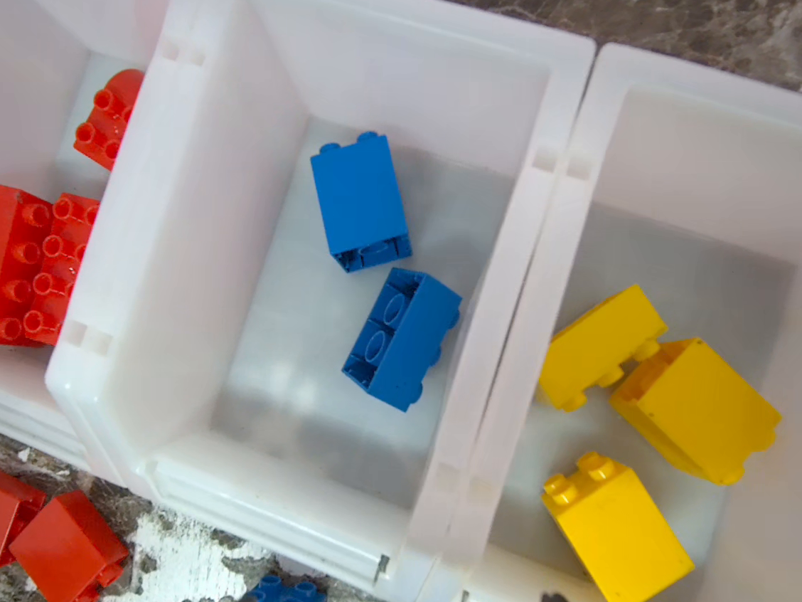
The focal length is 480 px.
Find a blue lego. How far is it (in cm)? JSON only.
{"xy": [355, 173], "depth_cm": 18.7}
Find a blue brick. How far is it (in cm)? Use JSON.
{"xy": [398, 344], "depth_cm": 18.4}
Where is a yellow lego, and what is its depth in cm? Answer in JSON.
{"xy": [611, 522], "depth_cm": 17.0}
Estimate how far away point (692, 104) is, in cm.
13.3
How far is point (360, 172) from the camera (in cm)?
18.7
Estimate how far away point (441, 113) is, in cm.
18.2
